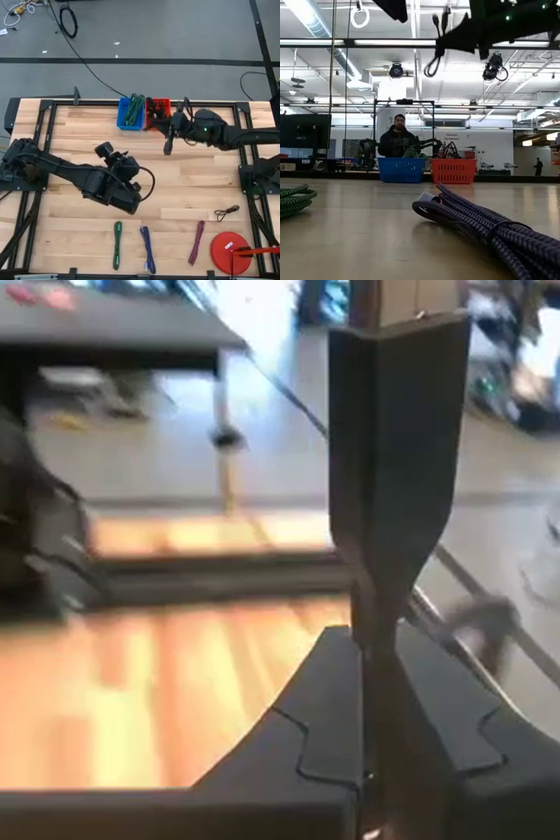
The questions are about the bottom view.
**Please tell me whether the spot at pixel (254, 390) or the spot at pixel (93, 767) is farther from the camera.**
The spot at pixel (254, 390).

**Depth of the spot at pixel (44, 327) from the viewer? Roughly is fine.**
Around 996 mm.

**In this picture, how far from the camera is the spot at pixel (445, 402)? Roughly is fine.**
Around 94 mm.

**What distance separates the spot at pixel (371, 484) from the camera? Roughly is fine.**
Around 92 mm.

**distance camera the spot at pixel (528, 531)
Roughly is fine.**
Around 2922 mm.

**What's the depth of the spot at pixel (397, 577) in this frame? Roughly is fine.**
Around 100 mm.

**Kindly provide the distance between the spot at pixel (93, 767) and the spot at pixel (44, 327). Roughly is fine.**
Around 781 mm.

